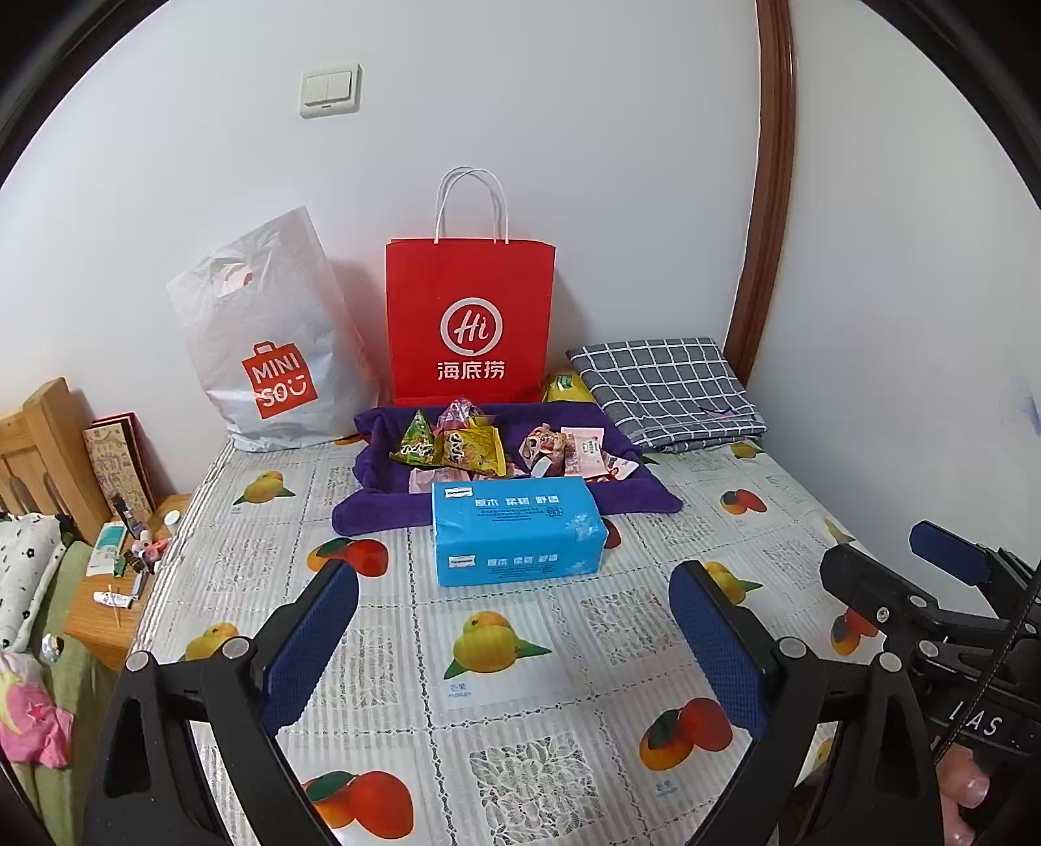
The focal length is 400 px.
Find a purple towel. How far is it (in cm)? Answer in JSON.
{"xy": [384, 504], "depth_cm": 39.3}
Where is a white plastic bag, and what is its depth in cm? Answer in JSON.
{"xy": [272, 339], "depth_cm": 42.0}
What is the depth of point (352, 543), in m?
0.379
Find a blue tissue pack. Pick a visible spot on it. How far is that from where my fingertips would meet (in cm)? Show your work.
Where the fingertips would meet: at (513, 556), depth ≈ 13.1 cm
Blue tissue pack: at (504, 530), depth ≈ 33.6 cm
Ahead = object depth − fingertip depth = 33.6 − 13.1 = 20.5 cm
Right of the fingertips ≈ -0.8 cm
Down from the fingertips ≈ 3.1 cm
Total distance = √(ahead² + right² + down²) = √(20.5² + (-0.8)² + 3.1²) = 20.7 cm
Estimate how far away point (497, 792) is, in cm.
19.4
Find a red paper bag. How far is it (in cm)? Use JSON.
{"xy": [468, 304], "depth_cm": 50.4}
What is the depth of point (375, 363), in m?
0.616
